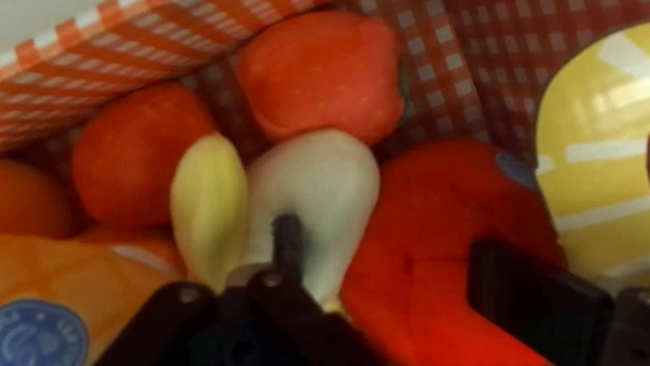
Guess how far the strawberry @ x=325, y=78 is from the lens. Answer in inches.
7.0 in.

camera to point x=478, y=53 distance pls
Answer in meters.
0.207 m.

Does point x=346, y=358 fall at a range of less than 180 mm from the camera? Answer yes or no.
Yes.

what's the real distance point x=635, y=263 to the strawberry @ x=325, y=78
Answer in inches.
3.9 in.

